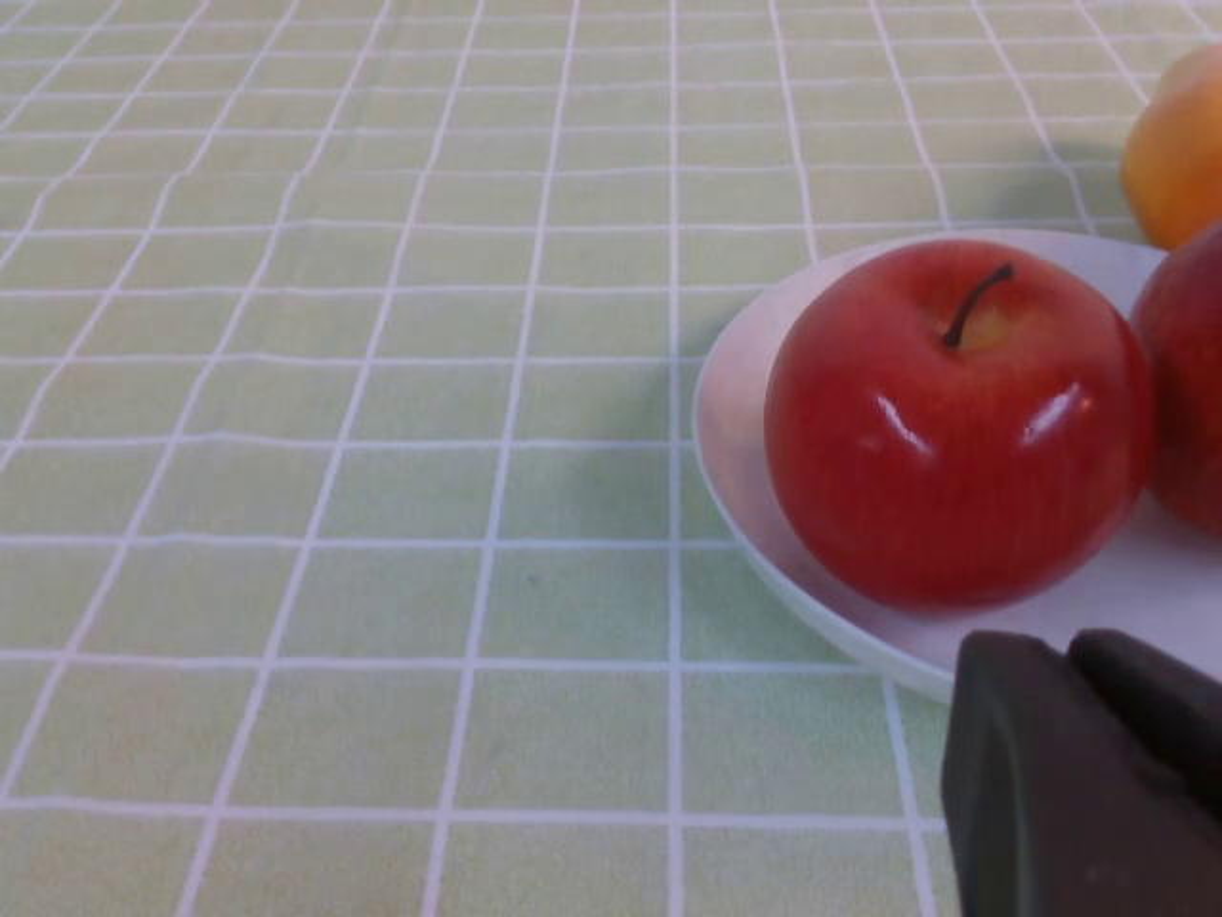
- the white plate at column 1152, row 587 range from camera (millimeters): 278
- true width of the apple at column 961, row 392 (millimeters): 78
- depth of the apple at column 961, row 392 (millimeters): 227
